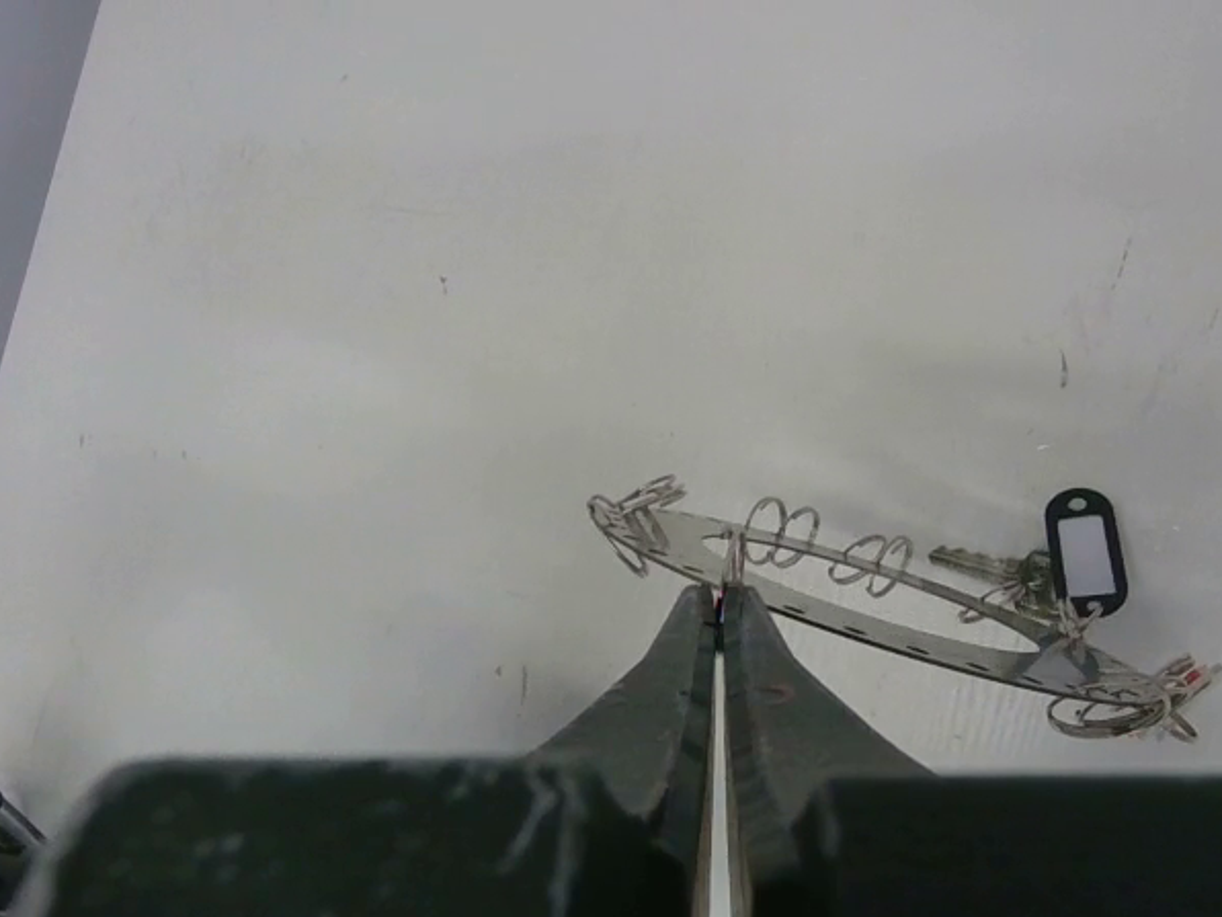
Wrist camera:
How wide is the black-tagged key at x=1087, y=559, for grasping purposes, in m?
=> It's about 0.022 m across.
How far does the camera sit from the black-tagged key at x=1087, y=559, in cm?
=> Its depth is about 29.7 cm.
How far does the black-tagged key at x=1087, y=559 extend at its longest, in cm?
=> around 4.3 cm
